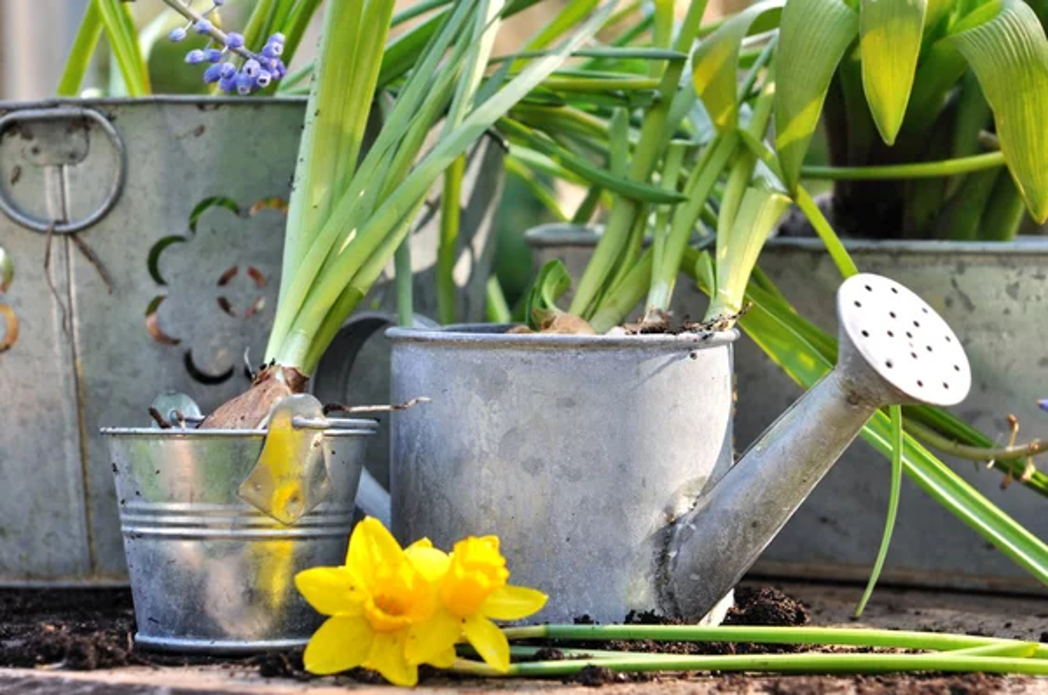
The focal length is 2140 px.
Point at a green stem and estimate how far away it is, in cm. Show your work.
Position in the image: (755, 636)
Opposite edges: (503, 631), (1043, 646)
Apparent size = √((1043 - 503)² + (646 - 631)²) = 540 px
Real size ≈ 18.9 cm
Depth = focal length × real size / apparent size = 2140 × 18.9 / 540 = 74.9 cm
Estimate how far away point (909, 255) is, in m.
0.963
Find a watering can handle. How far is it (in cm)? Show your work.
Position in the image: (341, 378)
Opposite edges: (355, 315), (364, 512)
Apparent size = √((364 - 355)² + (512 - 315)²) = 197 px
Real size ≈ 8.3 cm
Depth = focal length × real size / apparent size = 2140 × 8.3 / 197 = 90.2 cm
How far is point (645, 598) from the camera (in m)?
0.802
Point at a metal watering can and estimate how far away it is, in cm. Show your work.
Position in the image: (640, 447)
Opposite edges: (393, 489), (965, 395)
Apparent size = √((965 - 393)² + (489 - 395)²) = 580 px
Real size ≈ 21.6 cm
Depth = focal length × real size / apparent size = 2140 × 21.6 / 580 = 79.7 cm
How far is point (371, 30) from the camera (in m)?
0.868
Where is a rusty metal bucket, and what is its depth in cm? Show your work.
Position in the image: (226, 536)
Opposite edges: (128, 550), (351, 519)
Apparent size = √((351 - 128)² + (550 - 519)²) = 225 px
Real size ≈ 8.3 cm
Depth = focal length × real size / apparent size = 2140 × 8.3 / 225 = 78.9 cm
